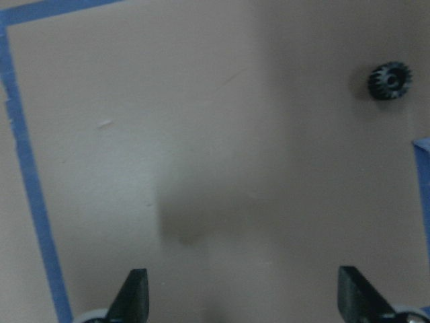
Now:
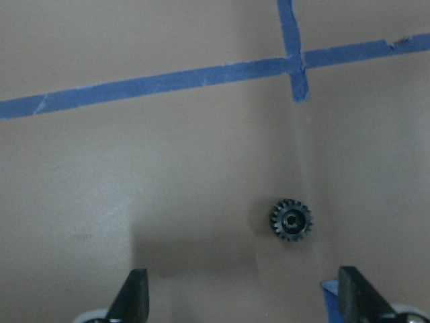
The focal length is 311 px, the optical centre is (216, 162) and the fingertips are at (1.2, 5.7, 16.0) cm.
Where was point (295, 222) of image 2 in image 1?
[396, 81]
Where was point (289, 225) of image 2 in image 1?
[390, 85]
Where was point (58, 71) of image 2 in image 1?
out of view
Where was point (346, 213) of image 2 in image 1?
out of view
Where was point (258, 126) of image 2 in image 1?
out of view
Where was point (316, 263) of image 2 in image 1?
[410, 122]
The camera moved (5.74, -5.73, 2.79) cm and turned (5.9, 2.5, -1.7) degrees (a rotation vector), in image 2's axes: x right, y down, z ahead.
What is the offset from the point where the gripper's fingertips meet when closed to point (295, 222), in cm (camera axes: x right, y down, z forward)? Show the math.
Same point in image 1: (396, 81)
Lens distortion: small
With the camera's turn undone = (396, 81) rotated by (-5.9, -2.5, 1.7) degrees = (377, 121)
Parallax in y = 121 - 222 = -101 px
Pixels from centre = 121 - 162 = -41 px
Depth = (focal length · move down - pixels from centre · move ahead) / parallax = (311 · (-5.73) - (-41) · 2.79) / (-101) = (-1782.03 - (-114.39)) / (-101) = -1667.64 / (-101) = 16.5 cm
Right of the camera = (x - centre x) · depth / focal length = (295 - 216) · 16.5 / 311 = 4.2 cm
Down from the camera = (y - centre y) · depth / focal length = (222 - 162) · 16.5 / 311 = 3.2 cm
Offset = (right, down, depth) - fingertips = (4.2, 3.2, 16.5) - (1.2, 5.7, 16.0) = (3.0, -2.5, 0.5) cm
Would the fingertips close on that exact spot? no
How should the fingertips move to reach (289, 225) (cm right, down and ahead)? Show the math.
Same point in image 1: (390, 85)
Lens distortion: small
With the camera's turn undone = (390, 85) rotated by (-5.9, -2.5, 1.7) degrees = (371, 124)
Parallax in y = 124 - 225 = -101 px
Pixels from centre = 124 - 162 = -38 px
Depth = (focal length · move down - pixels from centre · move ahead) / parallax = (311 · (-5.73) - (-38) · 2.79) / (-101) = (-1782.03 - (-106.02)) / (-101) = -1676.01 / (-101) = 16.6 cm
Right of the camera = (x - centre x) · depth / focal length = (289 - 216) · 16.6 / 311 = 3.9 cm
Down from the camera = (y - centre y) · depth / focal length = (225 - 162) · 16.6 / 311 = 3.4 cm
Offset = (right, down, depth) - fingertips = (3.9, 3.4, 16.6) - (1.2, 5.7, 16.0) = (2.7, -2.3, 0.6) cm
Would the fingertips close on that exact spot? no
